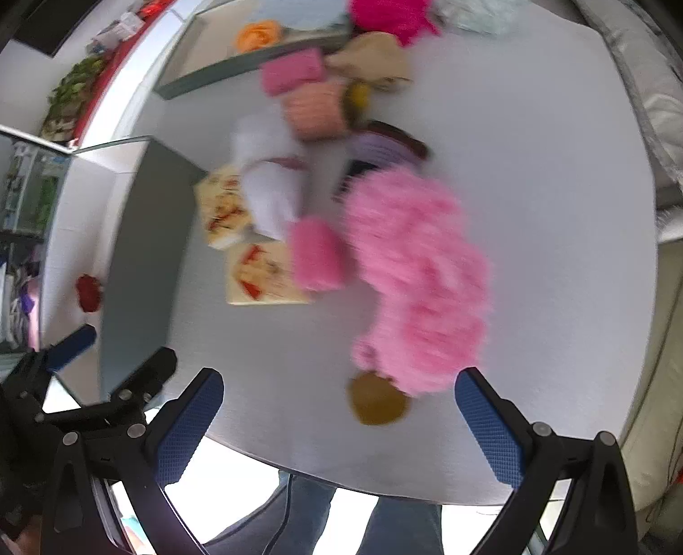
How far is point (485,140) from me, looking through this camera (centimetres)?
20.9 centimetres
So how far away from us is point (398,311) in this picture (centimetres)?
14.6 centimetres
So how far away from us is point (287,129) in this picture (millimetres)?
200 millimetres
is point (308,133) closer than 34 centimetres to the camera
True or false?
true
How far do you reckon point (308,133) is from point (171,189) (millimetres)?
133 millimetres
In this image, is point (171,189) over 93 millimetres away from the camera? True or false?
true
